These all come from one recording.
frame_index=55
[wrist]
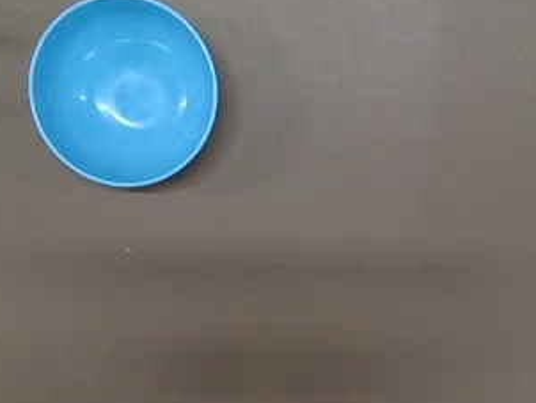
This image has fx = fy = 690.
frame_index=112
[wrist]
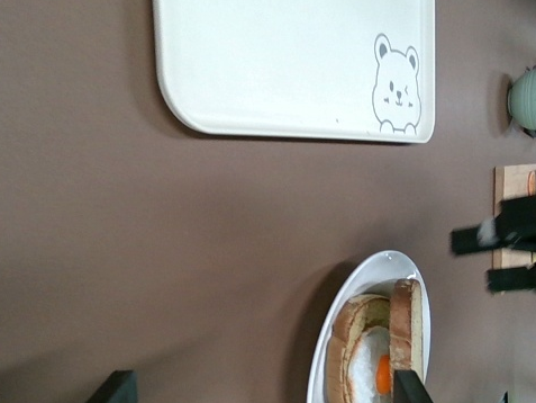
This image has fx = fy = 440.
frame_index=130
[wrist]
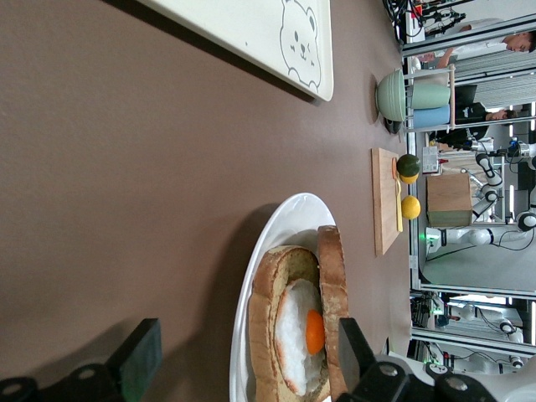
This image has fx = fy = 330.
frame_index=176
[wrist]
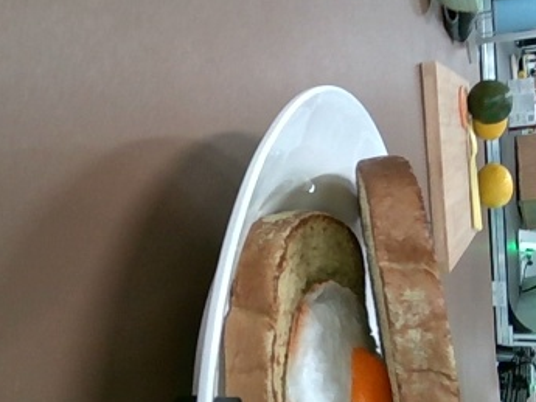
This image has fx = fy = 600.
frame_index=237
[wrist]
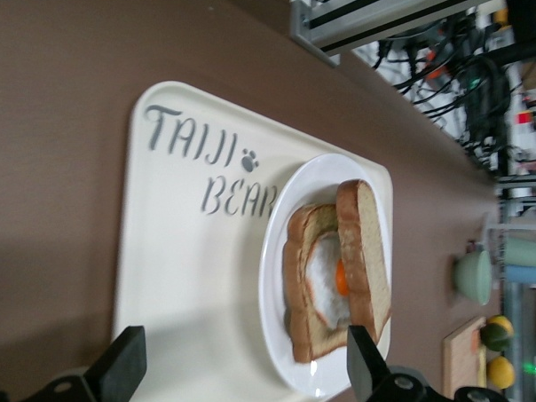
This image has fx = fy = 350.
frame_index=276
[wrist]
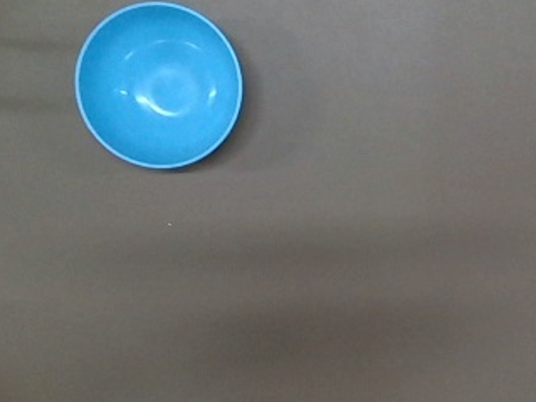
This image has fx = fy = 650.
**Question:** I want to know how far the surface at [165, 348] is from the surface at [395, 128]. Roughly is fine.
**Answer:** roughly 0.30 m

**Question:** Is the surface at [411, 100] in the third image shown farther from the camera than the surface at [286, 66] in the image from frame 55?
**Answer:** yes

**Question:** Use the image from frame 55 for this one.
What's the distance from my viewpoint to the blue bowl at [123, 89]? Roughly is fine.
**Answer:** roughly 0.54 m

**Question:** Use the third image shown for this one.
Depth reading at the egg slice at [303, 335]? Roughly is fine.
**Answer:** roughly 0.25 m

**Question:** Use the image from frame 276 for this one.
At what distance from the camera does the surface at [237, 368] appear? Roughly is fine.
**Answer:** roughly 0.63 m

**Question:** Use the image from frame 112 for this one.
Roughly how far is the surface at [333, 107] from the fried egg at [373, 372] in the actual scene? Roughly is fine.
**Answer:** roughly 0.24 m

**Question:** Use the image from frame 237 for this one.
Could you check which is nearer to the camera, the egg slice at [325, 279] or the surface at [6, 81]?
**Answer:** the surface at [6, 81]

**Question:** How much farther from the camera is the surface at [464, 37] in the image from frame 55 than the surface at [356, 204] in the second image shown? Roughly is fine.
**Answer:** 0.11 m

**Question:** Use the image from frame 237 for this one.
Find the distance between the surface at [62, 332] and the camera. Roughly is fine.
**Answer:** roughly 0.18 m

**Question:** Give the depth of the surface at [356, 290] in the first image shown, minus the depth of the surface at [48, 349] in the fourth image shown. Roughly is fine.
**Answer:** 0.41 m

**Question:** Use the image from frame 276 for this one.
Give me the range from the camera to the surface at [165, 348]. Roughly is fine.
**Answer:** roughly 0.63 m

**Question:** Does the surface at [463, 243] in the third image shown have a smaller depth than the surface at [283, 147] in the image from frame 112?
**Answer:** no

